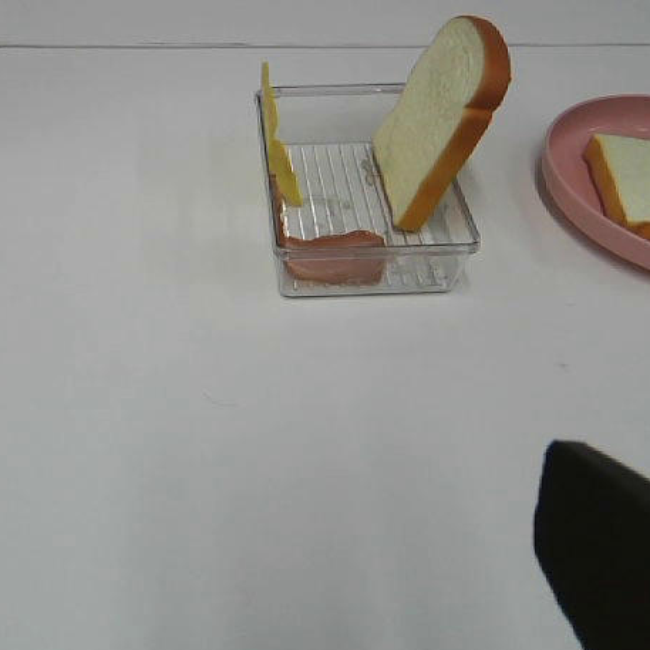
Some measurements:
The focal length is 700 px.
**Is the bread slice at (x=425, y=138) neither right of the centre nor in the exact middle of the photo?
[A] no [B] yes**
A

**If the bread slice at (x=425, y=138) were moved halfway toward the yellow cheese slice at (x=278, y=157), would it then be right of the yellow cheese slice at (x=278, y=157) in the camera's view?
[A] yes [B] no**
A

